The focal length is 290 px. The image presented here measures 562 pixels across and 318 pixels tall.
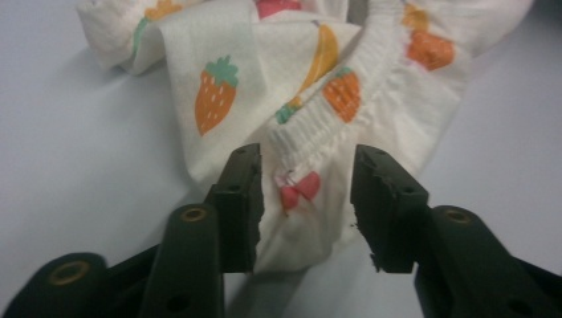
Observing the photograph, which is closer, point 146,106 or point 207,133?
point 207,133

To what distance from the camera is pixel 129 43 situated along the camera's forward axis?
0.115 metres

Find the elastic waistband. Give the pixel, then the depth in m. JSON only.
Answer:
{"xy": [318, 122], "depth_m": 0.098}

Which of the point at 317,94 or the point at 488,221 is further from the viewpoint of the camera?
the point at 488,221

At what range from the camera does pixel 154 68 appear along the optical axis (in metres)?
0.134

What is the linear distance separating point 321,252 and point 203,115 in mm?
63

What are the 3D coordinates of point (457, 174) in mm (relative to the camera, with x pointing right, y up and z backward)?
(88, -7, -142)

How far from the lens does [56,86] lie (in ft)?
0.397

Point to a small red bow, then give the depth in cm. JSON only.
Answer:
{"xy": [298, 190], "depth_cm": 9.7}

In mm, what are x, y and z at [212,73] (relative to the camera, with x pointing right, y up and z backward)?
(-24, 30, -100)

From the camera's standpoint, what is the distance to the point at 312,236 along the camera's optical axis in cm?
9.7

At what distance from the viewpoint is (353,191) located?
0.310ft

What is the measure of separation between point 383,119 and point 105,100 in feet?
0.379

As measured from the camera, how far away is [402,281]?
0.114m

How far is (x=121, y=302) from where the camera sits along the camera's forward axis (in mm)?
58

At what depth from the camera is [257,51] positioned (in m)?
0.107

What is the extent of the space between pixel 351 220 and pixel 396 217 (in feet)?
0.103

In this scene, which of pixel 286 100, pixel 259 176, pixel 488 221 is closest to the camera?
pixel 259 176

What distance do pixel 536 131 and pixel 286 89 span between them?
0.508ft
